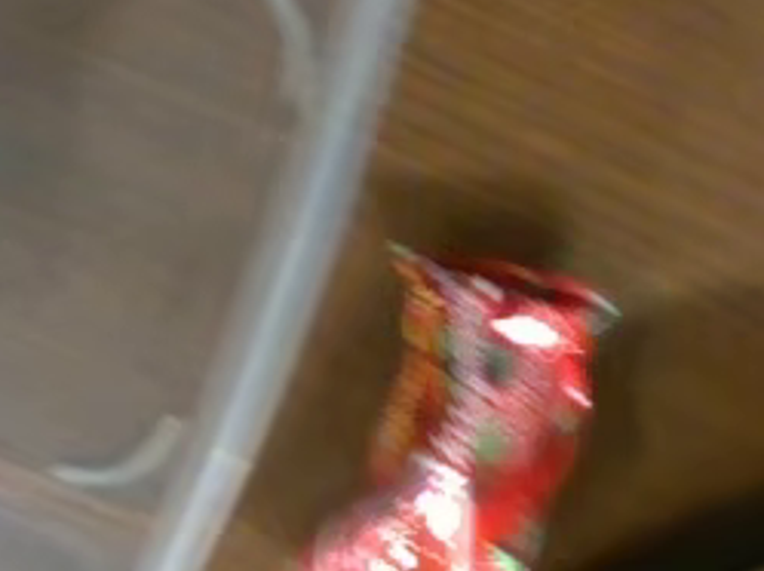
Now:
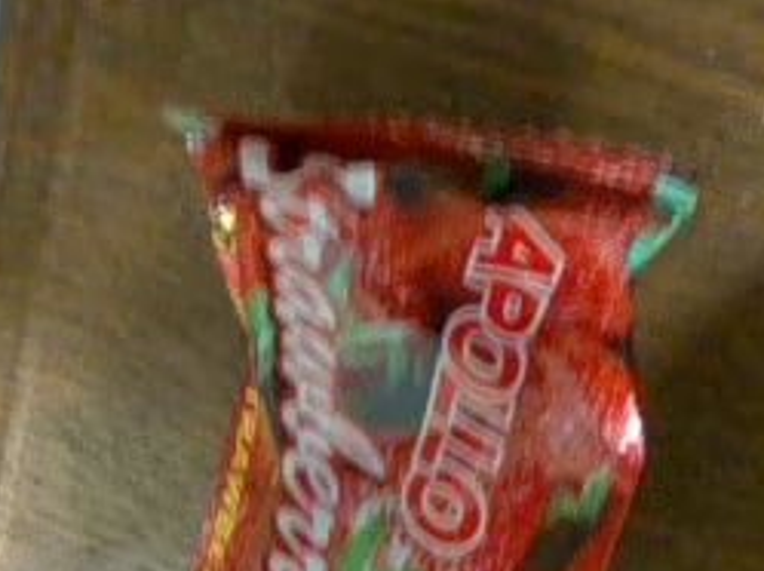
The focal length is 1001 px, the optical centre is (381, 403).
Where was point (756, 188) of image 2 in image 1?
[632, 291]
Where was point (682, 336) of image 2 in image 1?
[594, 352]
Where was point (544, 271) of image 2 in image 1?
[557, 317]
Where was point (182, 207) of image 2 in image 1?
[366, 266]
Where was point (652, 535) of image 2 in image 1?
[571, 444]
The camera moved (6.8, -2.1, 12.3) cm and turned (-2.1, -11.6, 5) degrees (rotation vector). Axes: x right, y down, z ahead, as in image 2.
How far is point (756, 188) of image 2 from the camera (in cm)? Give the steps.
Same point in image 1: (632, 291)
Lens distortion: small
Without the rotation = (632, 291) rotated by (2.1, 11.6, -5) degrees = (850, 211)
Shift in x = 850 - 756 = 94 px
Pixels from centre = 850 - 381 = 469 px
Depth = (focal length × move right - pixels from centre × move ahead) / shift = (1001 × 6.8 - 469 × 12.3) / 94 = (6806.8 - 5768.7) / 94 = 1038.1 / 94 = 11.0 cm
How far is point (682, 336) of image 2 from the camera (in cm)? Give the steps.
Same point in image 1: (594, 352)
Lens distortion: small
Without the rotation = (594, 352) rotated by (2.1, 11.6, -5) degrees = (812, 281)
Shift in x = 812 - 682 = 130 px
Pixels from centre = 812 - 381 = 431 px
Depth = (focal length × move right - pixels from centre × move ahead) / shift = (1001 × 6.8 - 431 × 12.3) / 130 = (6806.8 - 5301.3) / 130 = 1505.5 / 130 = 11.6 cm
